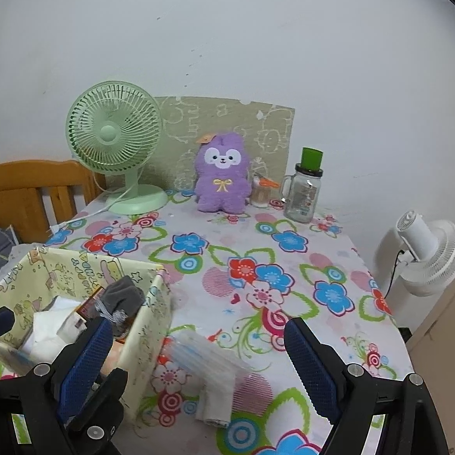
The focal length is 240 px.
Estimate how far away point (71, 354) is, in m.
0.079
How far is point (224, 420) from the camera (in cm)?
19.6
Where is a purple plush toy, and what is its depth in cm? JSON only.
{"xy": [222, 161], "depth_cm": 55.6}
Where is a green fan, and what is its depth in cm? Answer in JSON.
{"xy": [114, 124], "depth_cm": 40.5}
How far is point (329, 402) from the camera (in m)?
0.061
